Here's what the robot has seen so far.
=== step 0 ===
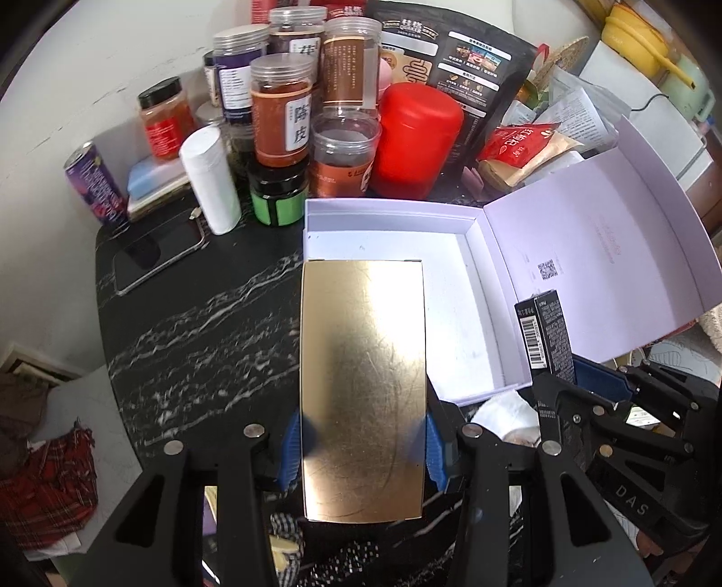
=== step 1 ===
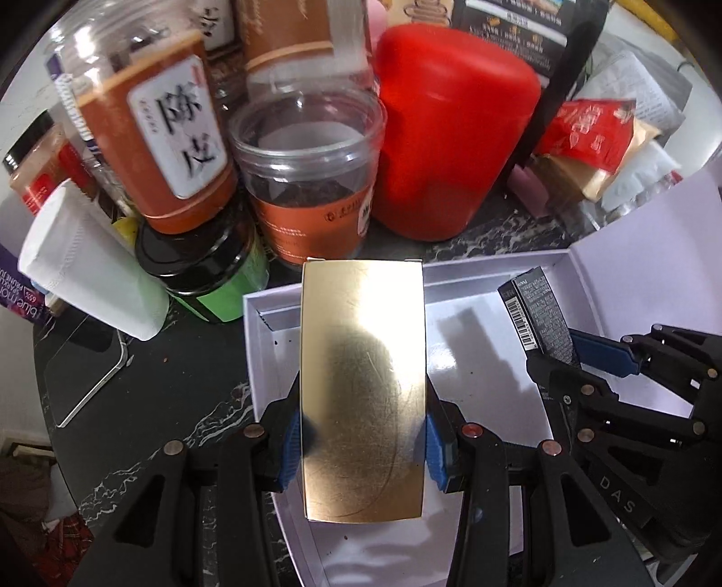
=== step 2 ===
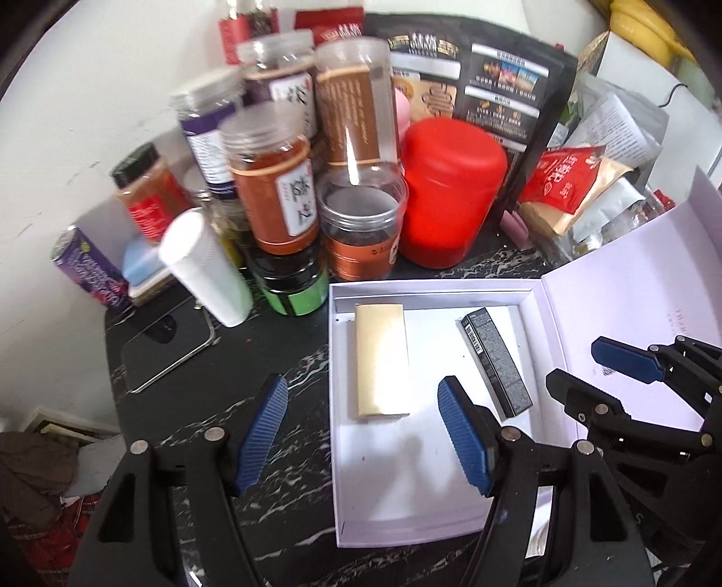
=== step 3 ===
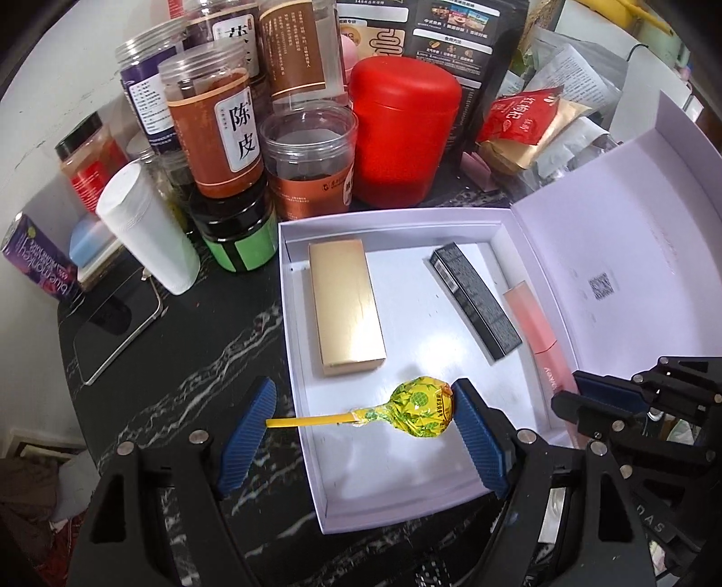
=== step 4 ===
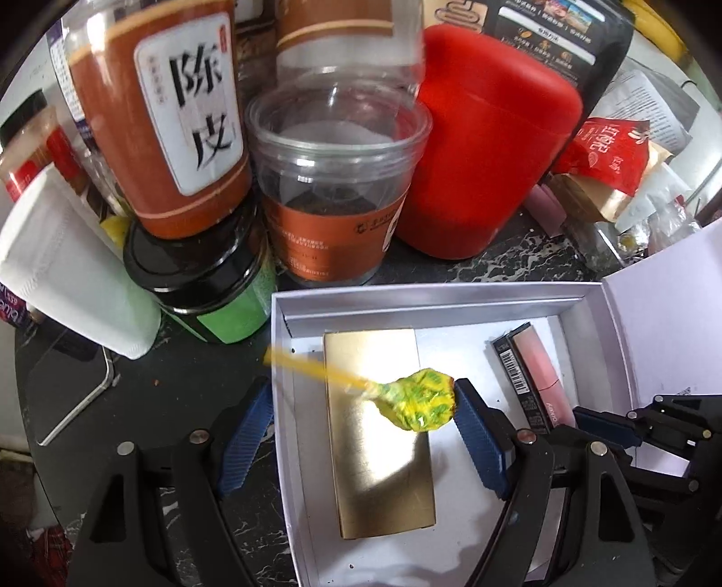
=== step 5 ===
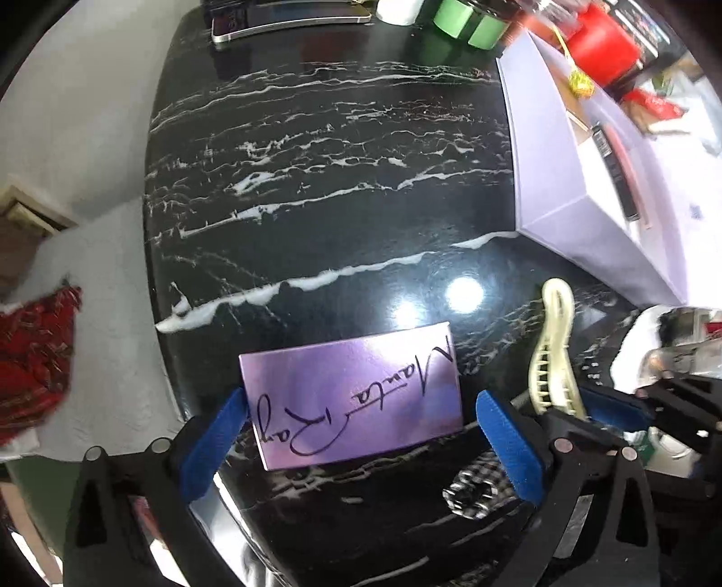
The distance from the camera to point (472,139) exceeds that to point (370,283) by 0.023m.
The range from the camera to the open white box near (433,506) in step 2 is 0.201m.
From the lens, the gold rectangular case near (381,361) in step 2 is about 0.227m away.
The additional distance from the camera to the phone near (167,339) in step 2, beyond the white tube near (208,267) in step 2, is 0.069m.
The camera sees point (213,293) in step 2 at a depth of 0.226m.
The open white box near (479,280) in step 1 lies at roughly 0.169m from the camera.
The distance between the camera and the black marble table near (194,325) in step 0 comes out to 0.262m.
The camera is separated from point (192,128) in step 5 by 0.118m.
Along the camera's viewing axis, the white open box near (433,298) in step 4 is 0.136m out.
